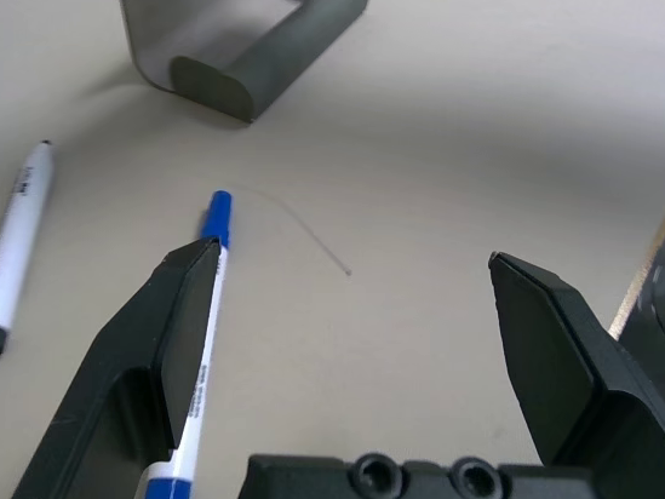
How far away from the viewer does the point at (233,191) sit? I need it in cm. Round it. 25 centimeters
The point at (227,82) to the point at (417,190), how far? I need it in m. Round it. 0.12 meters
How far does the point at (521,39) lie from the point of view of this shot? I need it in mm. 353 millimeters
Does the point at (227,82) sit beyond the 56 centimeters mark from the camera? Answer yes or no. No
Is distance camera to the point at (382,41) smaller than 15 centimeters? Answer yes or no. No
